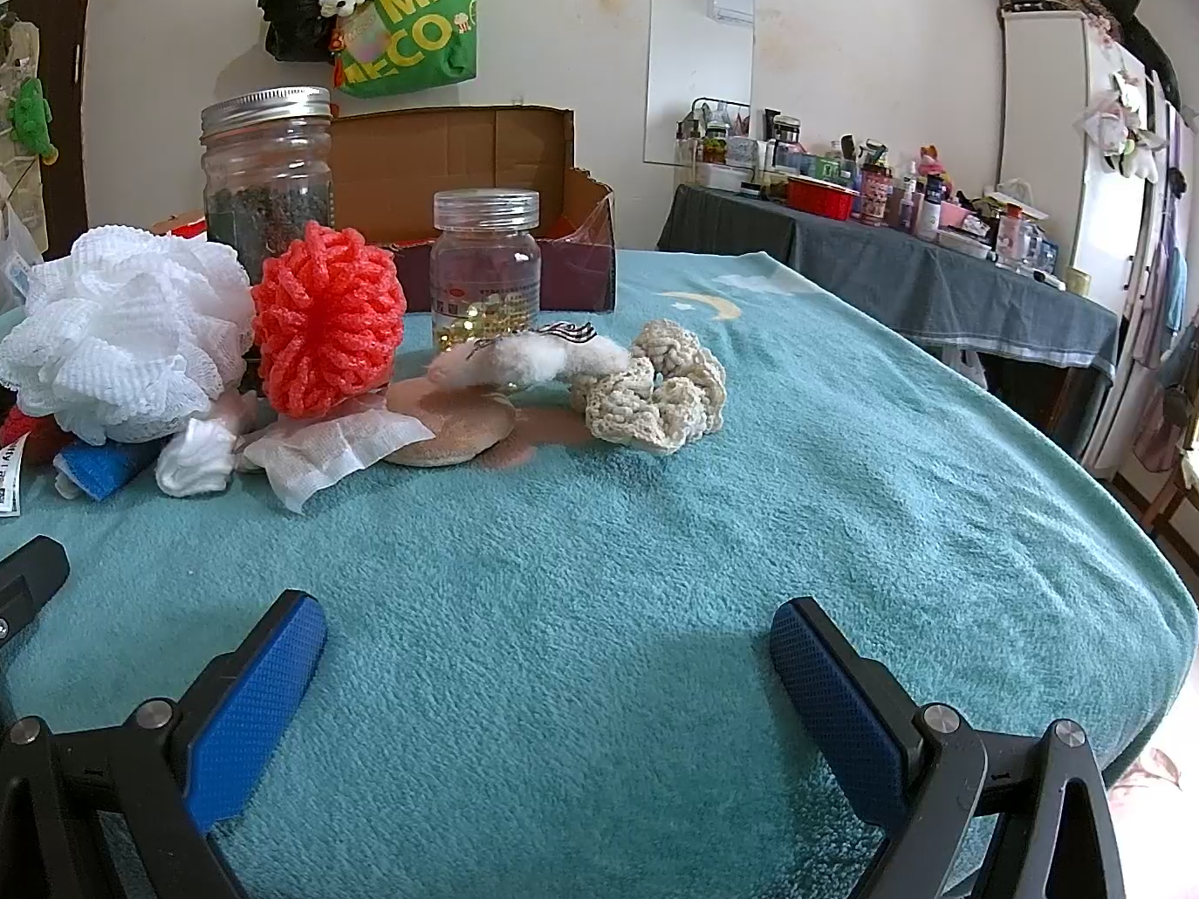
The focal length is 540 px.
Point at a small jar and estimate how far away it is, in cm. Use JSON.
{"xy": [485, 266], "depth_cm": 19.0}
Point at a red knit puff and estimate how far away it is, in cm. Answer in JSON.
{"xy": [328, 323], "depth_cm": 14.1}
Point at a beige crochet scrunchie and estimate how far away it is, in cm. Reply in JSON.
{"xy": [660, 397], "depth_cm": 16.3}
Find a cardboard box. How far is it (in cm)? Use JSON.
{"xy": [463, 153], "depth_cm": 47.7}
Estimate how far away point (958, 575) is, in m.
0.120
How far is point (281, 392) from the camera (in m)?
0.147
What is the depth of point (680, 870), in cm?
6.5
